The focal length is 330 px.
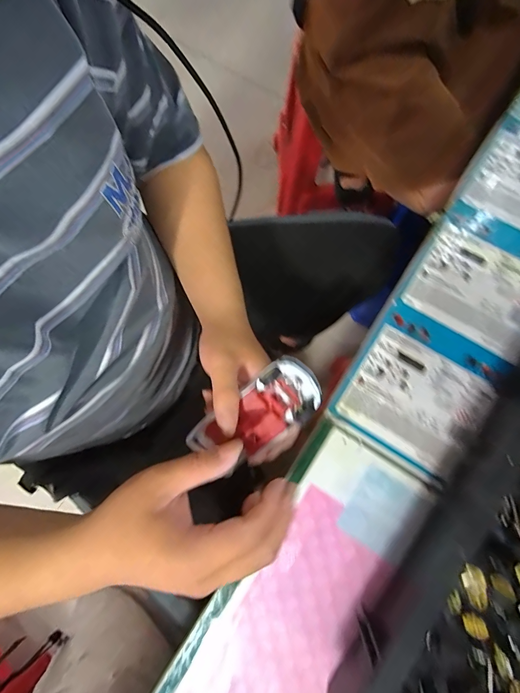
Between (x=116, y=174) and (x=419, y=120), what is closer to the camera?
(x=116, y=174)

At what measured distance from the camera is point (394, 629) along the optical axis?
28.8 centimetres

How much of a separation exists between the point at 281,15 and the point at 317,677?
209.9cm

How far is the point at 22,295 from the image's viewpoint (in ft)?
0.723

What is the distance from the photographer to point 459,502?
313 mm

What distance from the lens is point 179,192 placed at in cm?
34.6

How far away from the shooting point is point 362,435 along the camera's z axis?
1.108ft

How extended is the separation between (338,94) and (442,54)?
180 mm

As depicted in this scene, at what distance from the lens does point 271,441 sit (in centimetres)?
29.0

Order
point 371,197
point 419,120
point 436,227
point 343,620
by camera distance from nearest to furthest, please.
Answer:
point 343,620, point 436,227, point 419,120, point 371,197

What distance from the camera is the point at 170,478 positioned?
22.5 cm

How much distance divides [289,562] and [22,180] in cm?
37.1

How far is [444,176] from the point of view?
0.605 meters

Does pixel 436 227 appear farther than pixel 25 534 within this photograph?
Yes

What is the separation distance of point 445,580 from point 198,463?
25.5cm

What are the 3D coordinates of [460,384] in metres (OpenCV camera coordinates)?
(0.210, 0.039, 0.342)

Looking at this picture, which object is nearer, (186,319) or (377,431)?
(377,431)

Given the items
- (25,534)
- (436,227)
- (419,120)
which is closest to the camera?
(25,534)

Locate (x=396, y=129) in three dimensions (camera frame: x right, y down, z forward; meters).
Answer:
(0.255, -0.406, 0.612)

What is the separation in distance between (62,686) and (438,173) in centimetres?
124.6

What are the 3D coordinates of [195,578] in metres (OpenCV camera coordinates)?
(-0.041, 0.145, 0.205)

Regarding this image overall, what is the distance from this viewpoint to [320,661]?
30.0 cm

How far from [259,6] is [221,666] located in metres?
2.142
